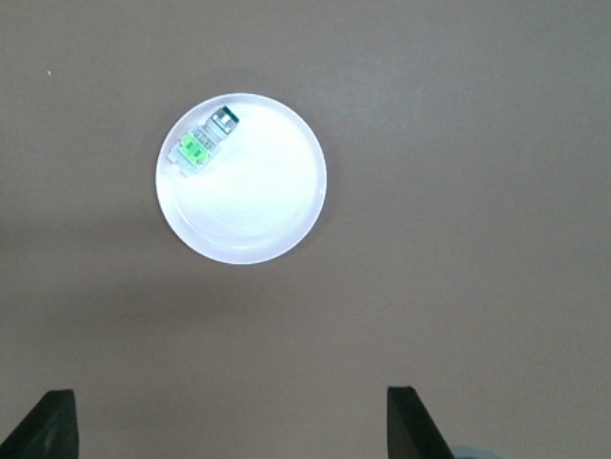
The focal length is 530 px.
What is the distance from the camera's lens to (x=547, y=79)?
58.6 centimetres

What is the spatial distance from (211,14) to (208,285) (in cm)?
29.7

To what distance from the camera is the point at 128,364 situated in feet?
1.973

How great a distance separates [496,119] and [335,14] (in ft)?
0.688

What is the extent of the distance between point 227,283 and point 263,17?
296 millimetres

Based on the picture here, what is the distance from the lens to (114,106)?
55.6cm

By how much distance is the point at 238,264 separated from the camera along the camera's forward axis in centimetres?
59.2

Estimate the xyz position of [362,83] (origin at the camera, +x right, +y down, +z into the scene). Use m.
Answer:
(0.061, -0.159, 0.572)

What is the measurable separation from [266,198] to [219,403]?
247 millimetres

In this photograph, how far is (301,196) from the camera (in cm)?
57.9

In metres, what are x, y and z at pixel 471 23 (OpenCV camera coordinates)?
(0.178, -0.222, 0.570)

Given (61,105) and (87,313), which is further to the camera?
(87,313)

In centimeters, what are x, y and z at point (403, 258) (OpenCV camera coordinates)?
(10.9, 3.2, 60.5)

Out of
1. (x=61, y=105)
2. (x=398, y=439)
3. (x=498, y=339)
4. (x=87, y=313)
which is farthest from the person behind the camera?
(x=498, y=339)

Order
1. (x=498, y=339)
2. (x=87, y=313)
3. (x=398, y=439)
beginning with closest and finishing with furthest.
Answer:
(x=398, y=439) → (x=87, y=313) → (x=498, y=339)

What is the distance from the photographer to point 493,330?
24.64 inches

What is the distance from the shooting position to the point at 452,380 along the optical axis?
632 millimetres

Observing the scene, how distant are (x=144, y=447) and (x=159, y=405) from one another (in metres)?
0.056

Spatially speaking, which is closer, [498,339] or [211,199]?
[211,199]

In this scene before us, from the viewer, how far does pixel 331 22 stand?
559 mm

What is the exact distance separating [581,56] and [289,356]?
1.520ft

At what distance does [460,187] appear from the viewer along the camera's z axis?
0.597m

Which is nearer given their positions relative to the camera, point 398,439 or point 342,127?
point 398,439
